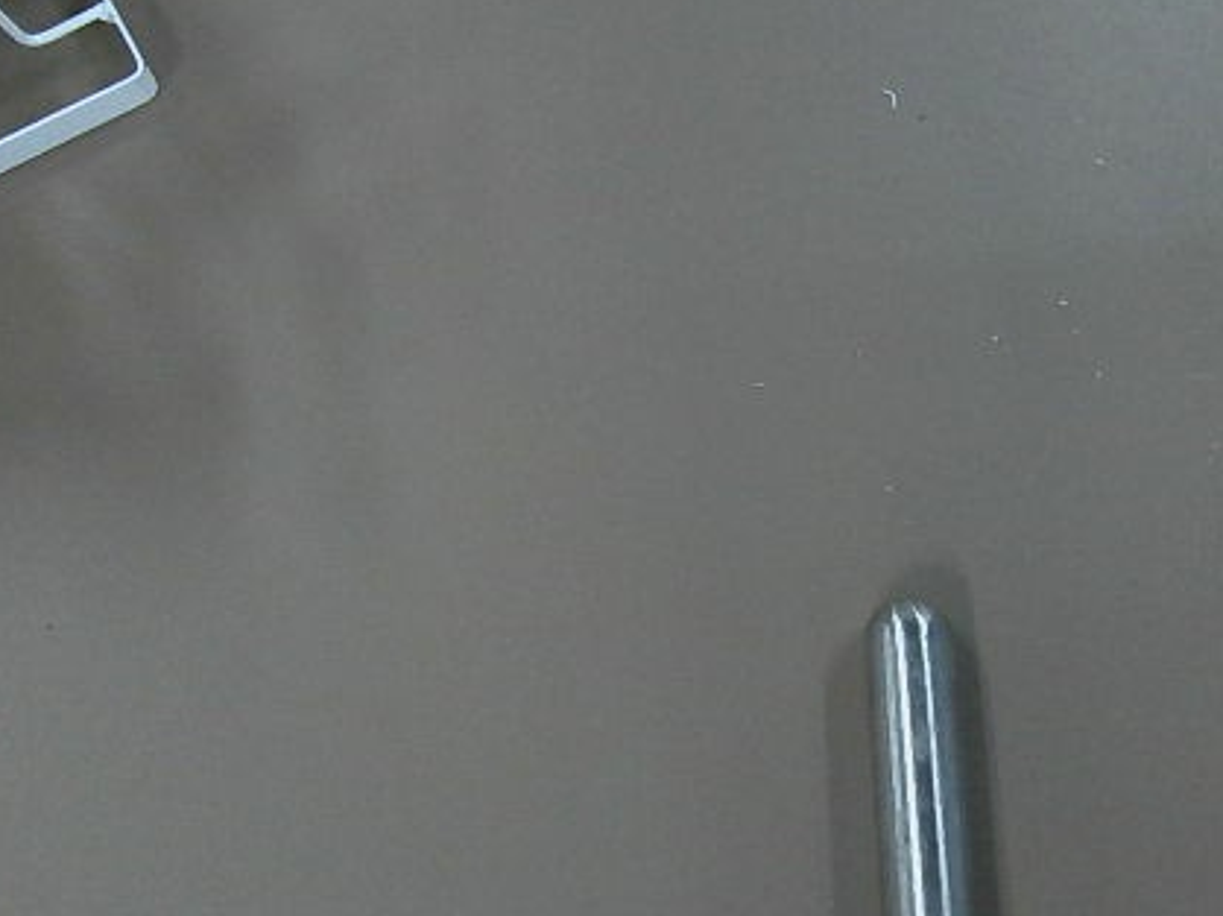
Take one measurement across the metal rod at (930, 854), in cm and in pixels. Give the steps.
Real size: about 2.2 cm
Opposite edges: (884, 858), (966, 852)
Apparent size = sqrt((966 - 884)^2 + (858 - 852)^2) = 82 px
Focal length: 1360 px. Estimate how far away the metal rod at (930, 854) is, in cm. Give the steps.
Distance = focal length * real size / apparent size = 1360 * 2.2 / 82 = 36.5 cm
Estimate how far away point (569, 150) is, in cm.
41.9
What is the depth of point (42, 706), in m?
0.370
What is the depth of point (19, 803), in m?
0.363
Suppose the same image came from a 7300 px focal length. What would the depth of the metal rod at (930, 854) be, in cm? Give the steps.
Distance = focal length * real size / apparent size = 7300 * 2.2 / 82 = 195.9 cm
